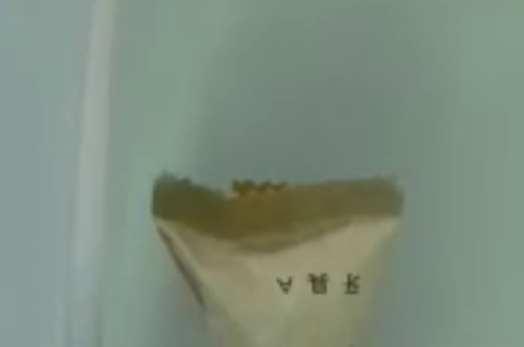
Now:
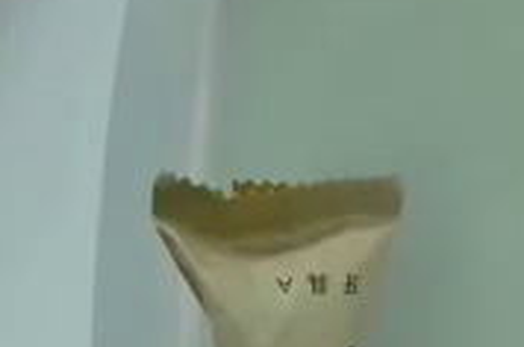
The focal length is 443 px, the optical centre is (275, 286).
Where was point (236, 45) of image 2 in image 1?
out of view
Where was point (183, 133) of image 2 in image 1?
[84, 11]
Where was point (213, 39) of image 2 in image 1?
out of view
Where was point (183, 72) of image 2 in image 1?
out of view
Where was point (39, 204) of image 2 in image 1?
out of view
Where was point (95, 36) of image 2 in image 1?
out of view
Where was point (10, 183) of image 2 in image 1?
out of view
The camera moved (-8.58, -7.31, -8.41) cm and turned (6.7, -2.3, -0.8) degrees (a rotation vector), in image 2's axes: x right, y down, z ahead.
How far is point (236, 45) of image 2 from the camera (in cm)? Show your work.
In image 1: out of view, so can't triangulate
Estimated depth ≈ 62.6 cm
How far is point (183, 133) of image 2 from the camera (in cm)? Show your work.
In image 1: (84, 11)
Lens distortion: too large to triangulate
Estimated depth ≈ 62.4 cm
